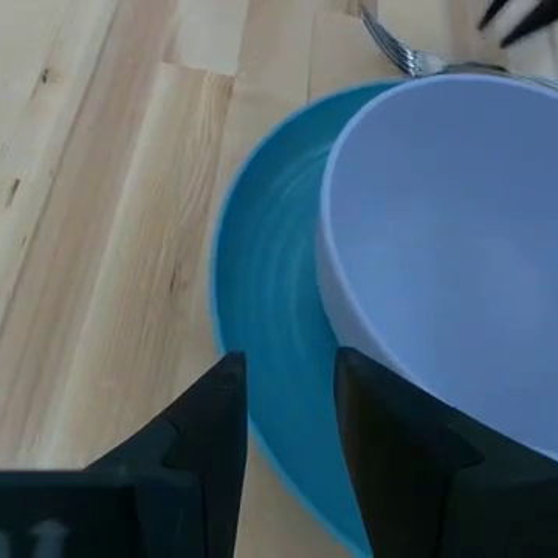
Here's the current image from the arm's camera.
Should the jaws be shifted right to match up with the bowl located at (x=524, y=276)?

yes

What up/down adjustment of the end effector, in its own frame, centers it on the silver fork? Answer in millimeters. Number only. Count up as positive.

+80

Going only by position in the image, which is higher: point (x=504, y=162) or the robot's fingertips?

point (x=504, y=162)

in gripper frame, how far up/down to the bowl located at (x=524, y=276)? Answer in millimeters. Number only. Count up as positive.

-20

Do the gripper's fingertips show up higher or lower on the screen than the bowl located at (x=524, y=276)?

lower

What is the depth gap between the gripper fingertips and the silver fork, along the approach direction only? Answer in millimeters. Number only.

258

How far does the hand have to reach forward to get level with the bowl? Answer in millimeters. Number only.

123

